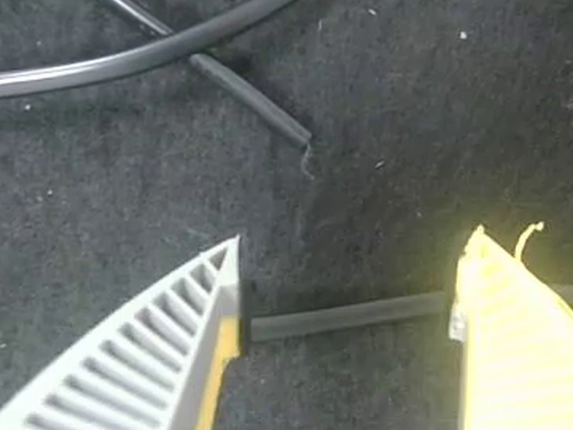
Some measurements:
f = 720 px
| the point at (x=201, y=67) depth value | 14.9 cm |
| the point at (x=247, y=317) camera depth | 15.1 cm |
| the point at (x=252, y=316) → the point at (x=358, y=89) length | 5.2 cm |
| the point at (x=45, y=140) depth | 15.3 cm |
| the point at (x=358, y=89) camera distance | 14.9 cm |
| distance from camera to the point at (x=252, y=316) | 15.3 cm |
